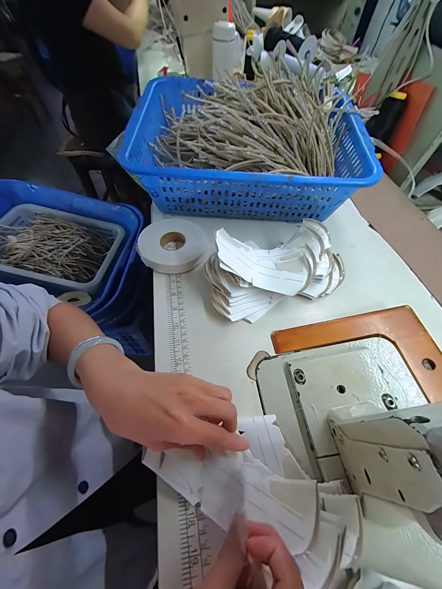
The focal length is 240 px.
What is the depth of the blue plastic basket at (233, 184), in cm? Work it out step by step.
Edges: (122, 135), (380, 180)
Actual span: about 48.9 cm
Span in pixels = sqrt((380 - 122)^2 + (180 - 135)^2) = 262 px
Distance from the camera = focal length * actual span / span in pixels = 240 * 48.9 / 262 = 44.8 cm
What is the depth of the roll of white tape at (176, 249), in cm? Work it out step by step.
Edges: (136, 245), (207, 245)
Actual span: about 12.1 cm
Span in pixels = 207 - 136 = 71 px
Distance from the camera = focal length * actual span / span in pixels = 240 * 12.1 / 71 = 40.9 cm
